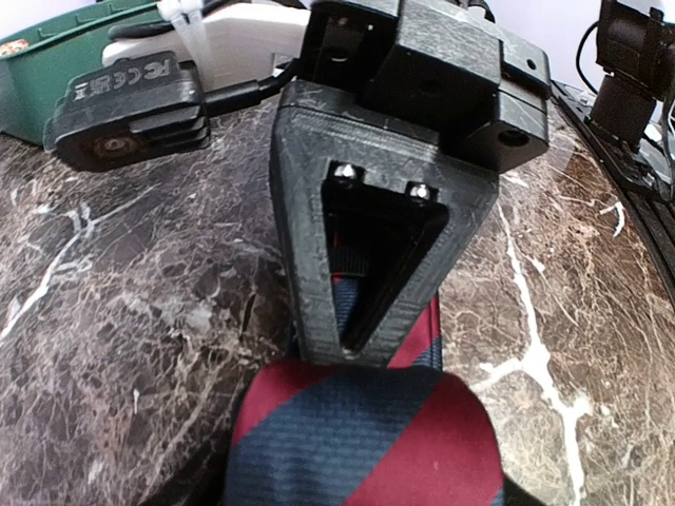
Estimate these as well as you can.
Estimate the distance between the camera and the surface at column 440, row 162. (in centimeters)
9.4
Along the viewing direction, how far away is the surface at column 307, row 158, in centimeters?
8.8
Which one is closer to the lens, the surface at column 369, row 390 or the surface at column 622, row 370, in this image?
surface at column 369, row 390
